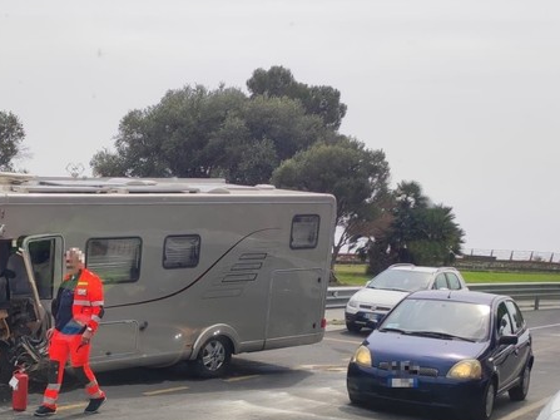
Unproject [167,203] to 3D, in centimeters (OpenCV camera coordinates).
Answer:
(-151, -8, 1430)

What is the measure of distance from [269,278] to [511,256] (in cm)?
4537

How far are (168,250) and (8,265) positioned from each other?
241 centimetres

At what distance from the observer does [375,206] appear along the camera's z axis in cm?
4492

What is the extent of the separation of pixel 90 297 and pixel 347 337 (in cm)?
1088

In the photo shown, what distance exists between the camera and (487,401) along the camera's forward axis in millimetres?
12737

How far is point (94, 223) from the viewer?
13435mm

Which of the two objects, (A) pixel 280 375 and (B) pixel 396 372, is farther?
(A) pixel 280 375

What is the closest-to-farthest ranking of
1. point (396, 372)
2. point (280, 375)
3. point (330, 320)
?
1. point (396, 372)
2. point (280, 375)
3. point (330, 320)

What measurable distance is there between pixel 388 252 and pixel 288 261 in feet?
99.1

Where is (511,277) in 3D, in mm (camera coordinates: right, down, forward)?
(10863, 3174, 50515)

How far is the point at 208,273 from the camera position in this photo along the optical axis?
586 inches

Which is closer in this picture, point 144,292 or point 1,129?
point 144,292

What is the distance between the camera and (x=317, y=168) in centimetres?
4520

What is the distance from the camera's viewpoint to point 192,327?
14687 mm

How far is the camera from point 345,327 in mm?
24147

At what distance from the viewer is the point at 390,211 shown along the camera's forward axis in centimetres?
4541

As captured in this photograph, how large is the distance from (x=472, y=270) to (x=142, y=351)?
43.4 meters

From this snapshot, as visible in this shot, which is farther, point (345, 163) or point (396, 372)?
point (345, 163)

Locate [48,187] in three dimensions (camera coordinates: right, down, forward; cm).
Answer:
(-289, -28, 1328)

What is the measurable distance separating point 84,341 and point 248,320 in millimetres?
4010

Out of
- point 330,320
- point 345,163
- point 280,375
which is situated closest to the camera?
point 280,375

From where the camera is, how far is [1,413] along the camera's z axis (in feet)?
38.1
